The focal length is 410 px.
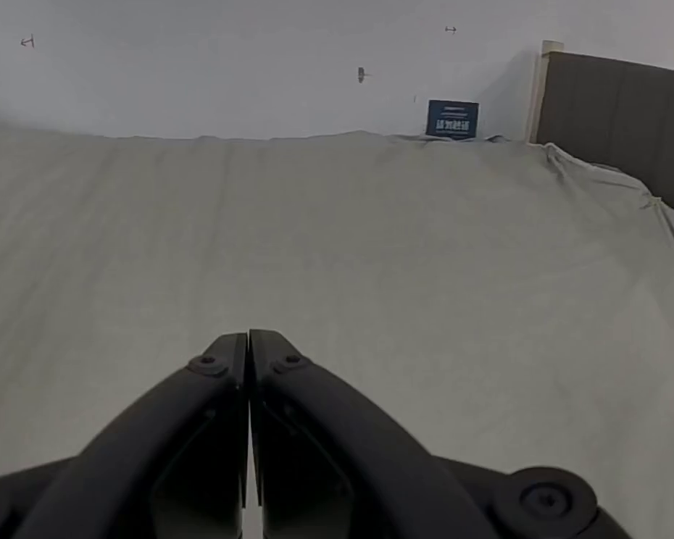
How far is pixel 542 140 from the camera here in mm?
1131

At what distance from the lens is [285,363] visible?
0.095 m

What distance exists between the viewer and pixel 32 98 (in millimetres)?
879

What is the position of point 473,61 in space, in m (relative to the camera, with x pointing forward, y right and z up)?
(1.110, 0.440, 0.595)

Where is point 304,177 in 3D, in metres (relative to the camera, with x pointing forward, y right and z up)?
(0.767, -0.060, 0.174)

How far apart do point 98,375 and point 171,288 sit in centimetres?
13.8

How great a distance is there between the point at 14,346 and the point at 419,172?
2.496 ft

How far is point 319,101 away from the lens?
42.37 inches

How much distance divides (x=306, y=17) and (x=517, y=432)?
1.038m

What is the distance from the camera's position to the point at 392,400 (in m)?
0.346

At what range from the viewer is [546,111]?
1.099m

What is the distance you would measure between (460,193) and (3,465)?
76.1 cm

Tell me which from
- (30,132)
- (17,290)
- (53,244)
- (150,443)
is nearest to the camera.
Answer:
(150,443)

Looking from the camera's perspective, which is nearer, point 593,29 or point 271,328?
point 271,328

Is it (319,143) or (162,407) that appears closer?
(162,407)

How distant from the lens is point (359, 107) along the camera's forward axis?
110.9 cm

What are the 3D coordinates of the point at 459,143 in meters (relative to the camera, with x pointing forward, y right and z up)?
(1.091, 0.349, 0.333)

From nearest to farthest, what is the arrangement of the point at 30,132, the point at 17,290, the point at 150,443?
1. the point at 150,443
2. the point at 17,290
3. the point at 30,132

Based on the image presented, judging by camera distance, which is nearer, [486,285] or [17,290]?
[17,290]

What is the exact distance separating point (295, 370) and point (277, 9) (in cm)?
108.6

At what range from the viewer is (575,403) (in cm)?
34.9

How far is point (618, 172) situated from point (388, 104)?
0.658 m

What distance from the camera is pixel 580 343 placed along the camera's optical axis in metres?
0.415
